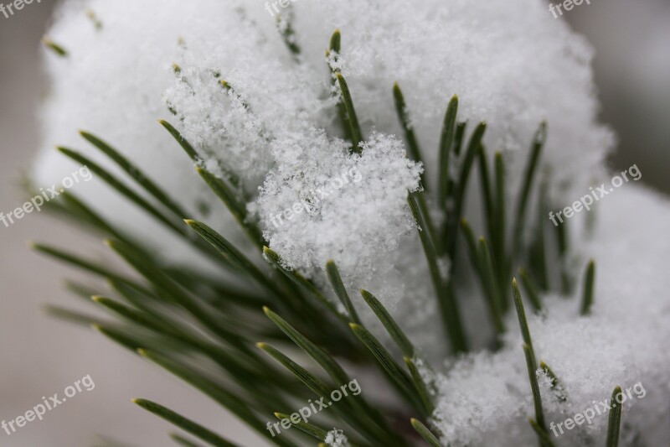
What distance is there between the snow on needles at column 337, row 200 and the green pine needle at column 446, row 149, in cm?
1.9 cm

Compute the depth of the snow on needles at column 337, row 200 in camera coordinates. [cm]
9.5 cm

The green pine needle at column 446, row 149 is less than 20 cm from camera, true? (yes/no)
Yes

